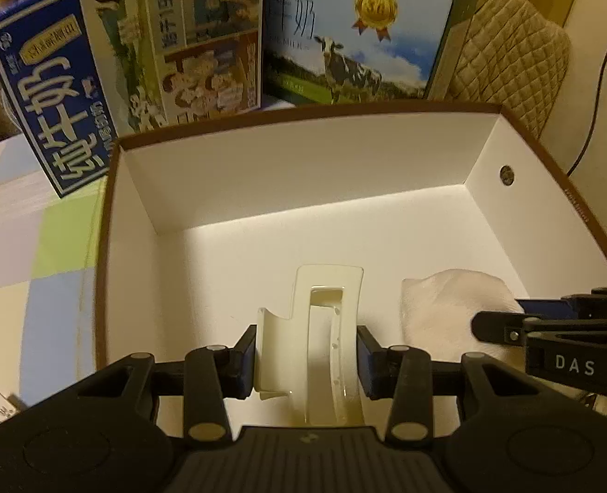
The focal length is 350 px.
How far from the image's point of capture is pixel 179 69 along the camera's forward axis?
309mm

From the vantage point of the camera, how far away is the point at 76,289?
267 millimetres

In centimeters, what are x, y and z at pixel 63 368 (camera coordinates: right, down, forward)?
(-20.1, 10.2, 22.5)

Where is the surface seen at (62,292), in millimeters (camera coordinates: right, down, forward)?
(-223, 42, 263)

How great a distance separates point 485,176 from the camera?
32.8 centimetres

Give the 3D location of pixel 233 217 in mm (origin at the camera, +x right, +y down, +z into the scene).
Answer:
(-64, -27, 314)

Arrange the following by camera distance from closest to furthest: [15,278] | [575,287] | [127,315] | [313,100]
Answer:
[127,315]
[575,287]
[15,278]
[313,100]

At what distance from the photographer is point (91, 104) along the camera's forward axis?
0.896 ft

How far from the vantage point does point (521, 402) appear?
61 mm

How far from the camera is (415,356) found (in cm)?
9.6

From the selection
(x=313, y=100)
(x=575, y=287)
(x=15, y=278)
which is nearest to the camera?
(x=575, y=287)

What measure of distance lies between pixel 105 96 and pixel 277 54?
21.6cm

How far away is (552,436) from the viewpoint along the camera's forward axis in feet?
0.16

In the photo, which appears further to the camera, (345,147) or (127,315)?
(345,147)

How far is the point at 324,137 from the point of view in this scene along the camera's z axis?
0.26m

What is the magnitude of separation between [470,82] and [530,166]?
0.30 meters

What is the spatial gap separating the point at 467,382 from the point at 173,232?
0.28 meters

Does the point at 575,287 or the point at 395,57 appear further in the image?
the point at 395,57

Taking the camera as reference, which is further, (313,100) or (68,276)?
(313,100)

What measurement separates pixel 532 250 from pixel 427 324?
161 millimetres

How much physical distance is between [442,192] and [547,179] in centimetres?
12.6

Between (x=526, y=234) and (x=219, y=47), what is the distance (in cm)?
36.5

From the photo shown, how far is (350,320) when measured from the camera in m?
0.14
